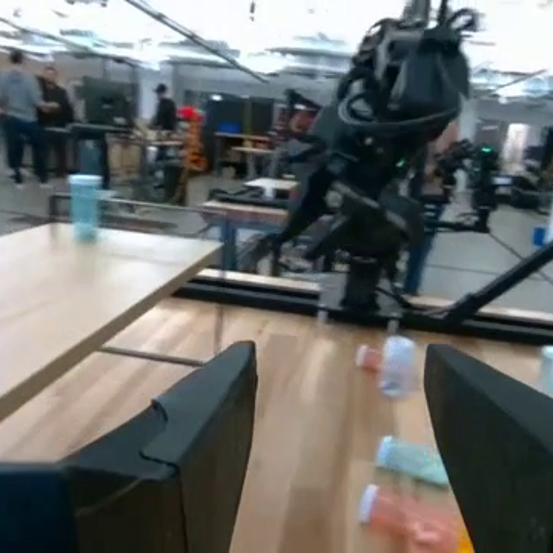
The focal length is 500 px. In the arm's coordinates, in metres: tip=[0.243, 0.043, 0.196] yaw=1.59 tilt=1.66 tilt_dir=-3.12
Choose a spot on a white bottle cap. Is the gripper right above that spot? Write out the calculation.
White bottle cap: at (367, 500)
Where the gripper would land: below the picture
Error right in the picture ≈ 0.054 m
Error up in the picture ≈ 0.205 m
Picture right, in the arm's axes = (cos(yaw), sin(yaw)) = (cos(1.59), sin(1.59)) = (-0.019, 1.000)
Picture up, in the arm's axes = (-sin(yaw), cos(yaw)) = (-1.000, -0.019)
Move = error right * picture right + error up * picture up = 0.054 * (-0.019, 1.000) + 0.205 * (-1.000, -0.019) = (-0.206, 0.050) m
Target = tip + move = (0.243, 0.043) + (-0.206, 0.050) = (0.037, 0.093) m
Length of the move = sqrt((-0.206)^2 + 0.050^2) = 0.212 m
Lined up (within 0.02 m)? 0.212 >= 0.02, so no
